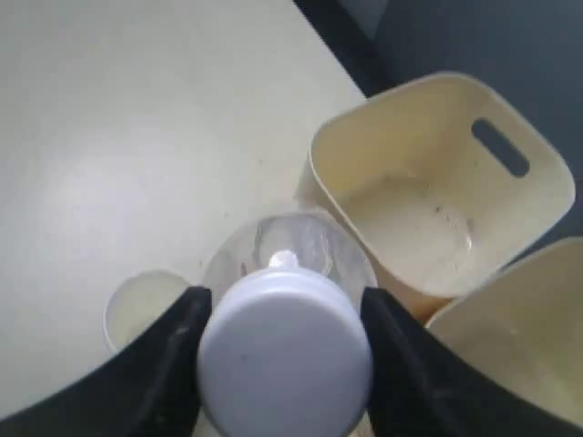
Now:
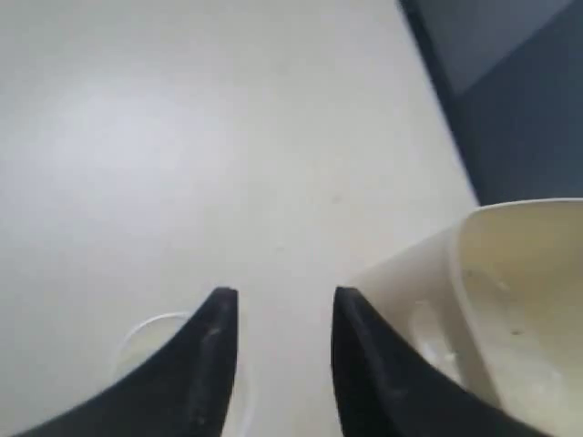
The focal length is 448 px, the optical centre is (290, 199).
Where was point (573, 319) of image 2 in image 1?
[468, 178]
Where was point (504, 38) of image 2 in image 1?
out of view
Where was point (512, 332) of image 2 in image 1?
[433, 209]
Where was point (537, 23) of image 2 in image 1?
out of view
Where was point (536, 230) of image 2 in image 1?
[404, 124]
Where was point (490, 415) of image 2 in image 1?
on the gripper
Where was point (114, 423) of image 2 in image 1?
on the gripper
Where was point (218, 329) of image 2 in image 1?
on the gripper
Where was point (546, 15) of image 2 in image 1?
out of view
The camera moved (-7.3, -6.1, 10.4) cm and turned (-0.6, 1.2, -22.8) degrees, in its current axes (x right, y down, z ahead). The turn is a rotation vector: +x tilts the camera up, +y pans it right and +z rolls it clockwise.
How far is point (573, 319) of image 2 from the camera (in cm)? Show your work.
In image 1: (468, 178)
Lens distortion: small
Without the rotation = (468, 178) rotated by (0.6, -1.2, 22.8) degrees = (453, 242)
Shift in x = 453 - 573 = -120 px
Pixels from centre = 453 - 290 = 163 px
Depth = (focal length · move right - pixels from centre · move ahead) / shift = (448 · (-7.3) - 163 · 10.4) / (-120) = (-3270.4 - 1695.2) / (-120) = -4965.6 / (-120) = 41.4 cm
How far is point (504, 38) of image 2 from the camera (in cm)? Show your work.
In image 1: out of view, so can't triangulate
Depth ≈ 83.5 cm
